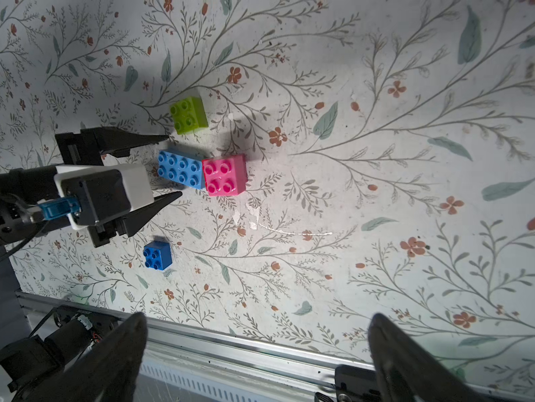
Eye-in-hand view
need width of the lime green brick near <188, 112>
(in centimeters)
3.6 cm
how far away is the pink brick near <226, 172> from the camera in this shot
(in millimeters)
206 mm
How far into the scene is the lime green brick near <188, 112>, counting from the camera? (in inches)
9.7 in
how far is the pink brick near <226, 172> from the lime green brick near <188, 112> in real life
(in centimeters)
9.1 cm
